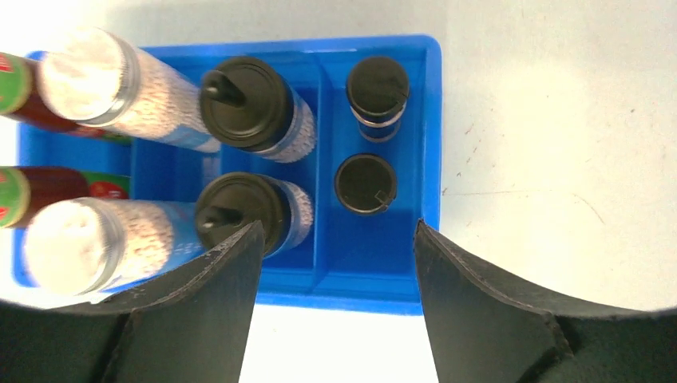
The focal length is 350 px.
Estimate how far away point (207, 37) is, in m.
0.357
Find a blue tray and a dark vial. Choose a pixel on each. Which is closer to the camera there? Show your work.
Blue tray: at (349, 271), depth ≈ 32.4 cm
Dark vial: at (377, 84), depth ≈ 22.0 cm
Comparison: 22.0 < 32.4
Closer: dark vial
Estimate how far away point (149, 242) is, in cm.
23.2
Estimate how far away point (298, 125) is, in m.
0.262
